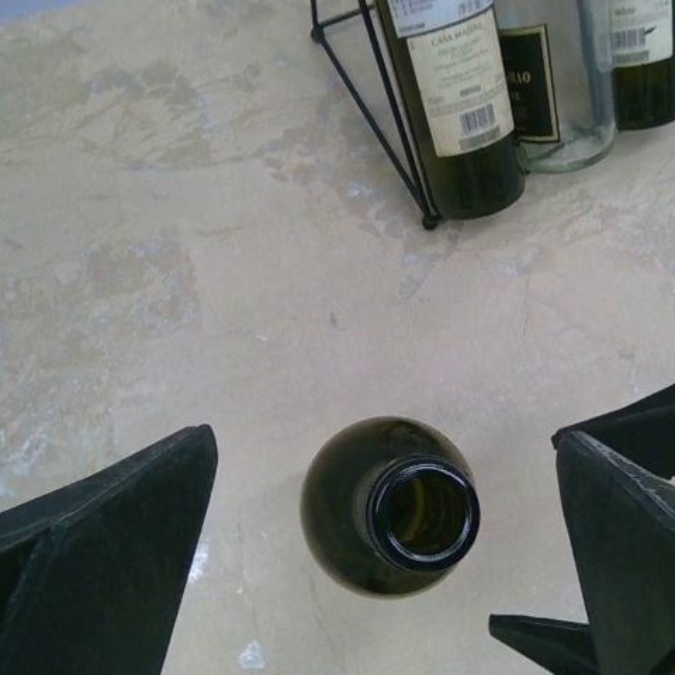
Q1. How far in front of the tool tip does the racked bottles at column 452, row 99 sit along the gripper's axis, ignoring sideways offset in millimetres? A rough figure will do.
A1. That'd be 290 millimetres.

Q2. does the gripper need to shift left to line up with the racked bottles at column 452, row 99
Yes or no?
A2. No

